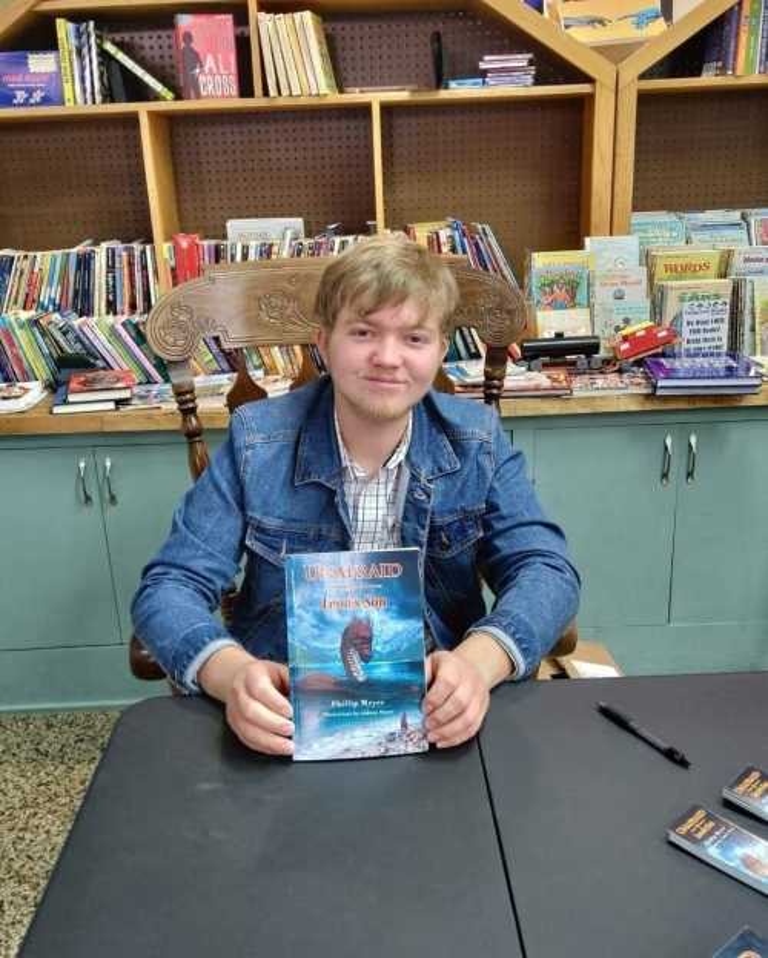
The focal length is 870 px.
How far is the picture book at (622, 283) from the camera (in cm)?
241.4
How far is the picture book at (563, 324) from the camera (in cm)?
242.6
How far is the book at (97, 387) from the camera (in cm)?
221.7
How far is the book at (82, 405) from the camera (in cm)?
217.8
